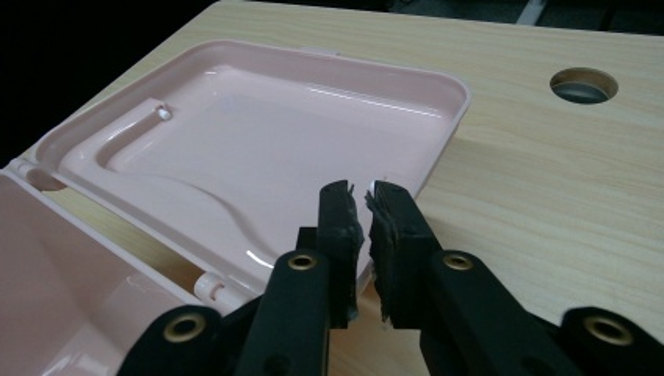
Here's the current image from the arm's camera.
Depth of the spot at (495, 176) from the viewer?
a. 25 mm
b. 260 mm
c. 55 mm
d. 119 mm
b. 260 mm
Depth of the spot at (644, 204) from the viewer?
a. 224 mm
b. 474 mm
c. 105 mm
a. 224 mm
Depth of the spot at (603, 292) from the viewer?
a. 112 mm
b. 199 mm
c. 352 mm
b. 199 mm
Depth of the spot at (613, 110) from the viewer?
a. 157 mm
b. 273 mm
b. 273 mm
Depth of the spot at (63, 227) from the viewer?
a. 336 mm
b. 212 mm
c. 843 mm
d. 532 mm
b. 212 mm
Depth of the spot at (658, 248) from the viewer?
a. 206 mm
b. 341 mm
a. 206 mm
What's the z-distance of the spot at (531, 300) from the camera?
a. 115 mm
b. 204 mm
b. 204 mm
Could you work out the distance between the spot at (63, 227) and the spot at (613, 110)?
a. 1637 mm
b. 820 mm
c. 411 mm
c. 411 mm
